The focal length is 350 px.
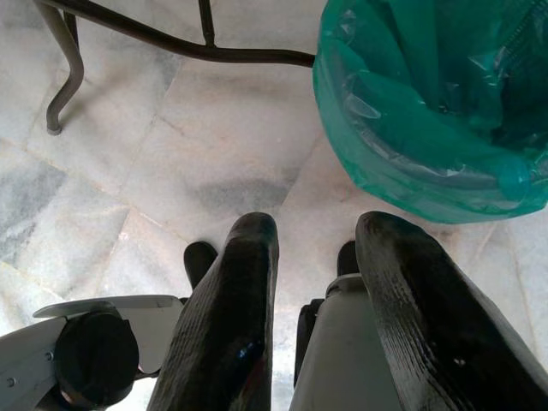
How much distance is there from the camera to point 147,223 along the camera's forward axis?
691 millimetres

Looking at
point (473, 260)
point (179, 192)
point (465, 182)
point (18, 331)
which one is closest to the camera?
point (18, 331)

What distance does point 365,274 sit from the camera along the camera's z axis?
96mm

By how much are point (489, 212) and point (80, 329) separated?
0.407 m

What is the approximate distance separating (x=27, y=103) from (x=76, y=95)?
0.435 ft

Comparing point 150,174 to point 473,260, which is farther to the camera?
point 150,174

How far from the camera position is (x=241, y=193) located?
25.81 inches

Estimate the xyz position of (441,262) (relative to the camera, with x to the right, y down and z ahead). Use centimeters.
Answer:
(3.3, 1.1, 6.7)

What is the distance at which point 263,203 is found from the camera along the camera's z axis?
64.6cm

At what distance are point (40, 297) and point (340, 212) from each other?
66.1 cm

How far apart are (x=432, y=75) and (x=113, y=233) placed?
25.09 inches

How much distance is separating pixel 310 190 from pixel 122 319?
1.273 ft

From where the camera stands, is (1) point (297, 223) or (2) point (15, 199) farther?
(2) point (15, 199)

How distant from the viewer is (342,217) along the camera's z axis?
0.617 meters

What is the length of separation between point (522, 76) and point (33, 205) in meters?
0.924

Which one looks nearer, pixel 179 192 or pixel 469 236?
pixel 469 236

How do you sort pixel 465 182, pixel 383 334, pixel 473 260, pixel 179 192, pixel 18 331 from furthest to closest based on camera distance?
1. pixel 179 192
2. pixel 473 260
3. pixel 465 182
4. pixel 18 331
5. pixel 383 334

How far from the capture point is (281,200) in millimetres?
640

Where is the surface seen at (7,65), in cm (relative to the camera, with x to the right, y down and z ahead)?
(-62.4, -32.7, 80.1)

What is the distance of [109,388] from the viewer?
0.982ft

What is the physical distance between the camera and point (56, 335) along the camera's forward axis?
28.3 cm

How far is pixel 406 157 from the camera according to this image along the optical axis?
331 mm

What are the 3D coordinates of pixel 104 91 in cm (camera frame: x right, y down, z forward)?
(-36.3, -24.4, 73.4)
